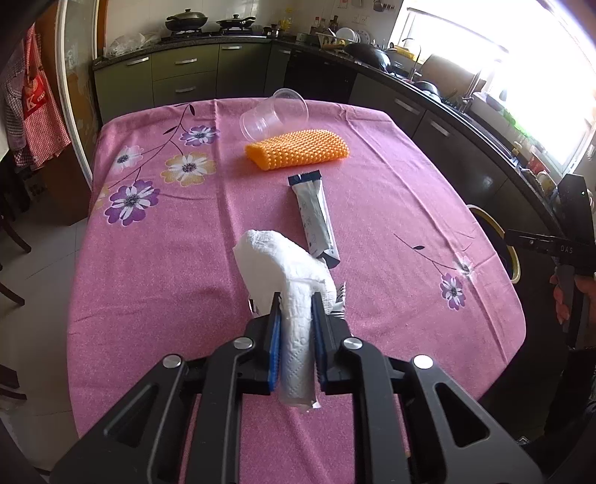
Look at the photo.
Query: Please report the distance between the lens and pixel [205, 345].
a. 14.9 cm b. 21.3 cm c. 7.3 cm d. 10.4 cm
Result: a.
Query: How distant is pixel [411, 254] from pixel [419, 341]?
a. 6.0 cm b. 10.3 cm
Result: b.
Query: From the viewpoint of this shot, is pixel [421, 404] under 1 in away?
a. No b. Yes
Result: a.
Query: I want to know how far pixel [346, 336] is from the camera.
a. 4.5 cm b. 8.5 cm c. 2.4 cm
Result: b.
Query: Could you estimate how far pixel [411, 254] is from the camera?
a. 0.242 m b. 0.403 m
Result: a.
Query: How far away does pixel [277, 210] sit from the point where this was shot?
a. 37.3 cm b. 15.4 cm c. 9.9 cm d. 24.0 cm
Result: d.
